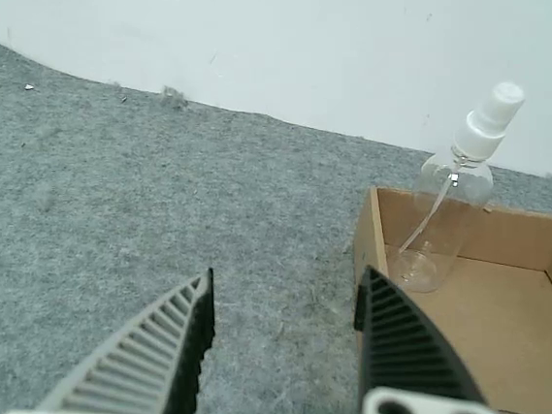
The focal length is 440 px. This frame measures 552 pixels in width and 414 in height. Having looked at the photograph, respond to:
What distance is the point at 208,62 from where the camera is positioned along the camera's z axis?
1.880 feet

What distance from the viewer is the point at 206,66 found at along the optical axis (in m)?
0.577

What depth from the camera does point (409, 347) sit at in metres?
0.104

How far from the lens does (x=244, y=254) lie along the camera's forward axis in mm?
401

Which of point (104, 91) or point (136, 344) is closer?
point (136, 344)

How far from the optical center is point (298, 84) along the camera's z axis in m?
0.568

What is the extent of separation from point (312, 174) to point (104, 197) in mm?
225

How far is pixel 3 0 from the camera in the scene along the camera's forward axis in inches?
22.54

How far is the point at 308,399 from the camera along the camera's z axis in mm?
309

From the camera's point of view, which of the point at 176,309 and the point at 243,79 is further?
the point at 243,79

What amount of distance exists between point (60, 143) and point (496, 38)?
0.492 metres

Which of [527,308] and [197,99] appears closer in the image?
[527,308]

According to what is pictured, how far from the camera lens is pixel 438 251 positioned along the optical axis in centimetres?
37.0

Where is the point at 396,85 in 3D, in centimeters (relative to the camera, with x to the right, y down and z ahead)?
(14.8, -14.9, 54.4)

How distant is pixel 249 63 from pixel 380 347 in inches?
20.01

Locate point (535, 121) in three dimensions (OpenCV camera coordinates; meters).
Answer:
(0.314, -0.103, 0.540)

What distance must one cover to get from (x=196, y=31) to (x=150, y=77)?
0.325ft

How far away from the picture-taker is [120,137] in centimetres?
50.2

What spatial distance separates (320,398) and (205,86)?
0.433 m

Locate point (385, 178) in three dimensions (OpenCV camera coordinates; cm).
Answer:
(12.7, -3.3, 51.2)

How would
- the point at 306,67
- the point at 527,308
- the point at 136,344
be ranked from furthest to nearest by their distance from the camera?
1. the point at 306,67
2. the point at 527,308
3. the point at 136,344

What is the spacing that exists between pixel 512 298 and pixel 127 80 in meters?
0.540

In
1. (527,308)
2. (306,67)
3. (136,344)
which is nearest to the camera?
(136,344)
